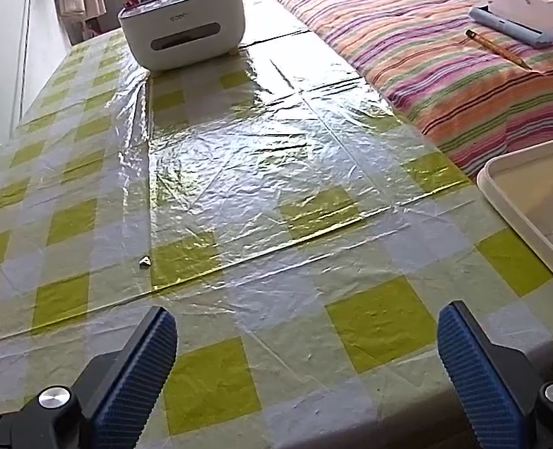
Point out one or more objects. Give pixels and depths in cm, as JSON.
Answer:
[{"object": "table", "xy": [237, 169], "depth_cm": 41.1}]

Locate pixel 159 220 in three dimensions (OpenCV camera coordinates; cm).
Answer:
(-10.4, -0.3, 37.7)

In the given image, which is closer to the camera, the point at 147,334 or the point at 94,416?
the point at 94,416

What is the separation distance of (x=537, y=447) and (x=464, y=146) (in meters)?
0.42

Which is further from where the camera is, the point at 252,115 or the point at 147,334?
the point at 252,115

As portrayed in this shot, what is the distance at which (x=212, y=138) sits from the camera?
467mm

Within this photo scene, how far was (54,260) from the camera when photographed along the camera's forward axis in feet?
1.20

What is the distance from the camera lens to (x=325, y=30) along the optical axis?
0.72m

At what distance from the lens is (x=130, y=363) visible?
0.318 feet

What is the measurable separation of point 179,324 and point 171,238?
0.296 feet

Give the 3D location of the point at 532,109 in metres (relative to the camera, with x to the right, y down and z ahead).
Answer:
(0.311, -0.138, 0.448)

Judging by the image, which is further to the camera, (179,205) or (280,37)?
(280,37)

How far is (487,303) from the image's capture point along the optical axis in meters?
0.24

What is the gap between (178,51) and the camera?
0.64 m

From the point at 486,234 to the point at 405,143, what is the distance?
0.14 metres

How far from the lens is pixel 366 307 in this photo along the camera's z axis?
0.26 metres

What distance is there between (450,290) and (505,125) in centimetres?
28.3

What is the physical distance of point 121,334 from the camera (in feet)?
0.94
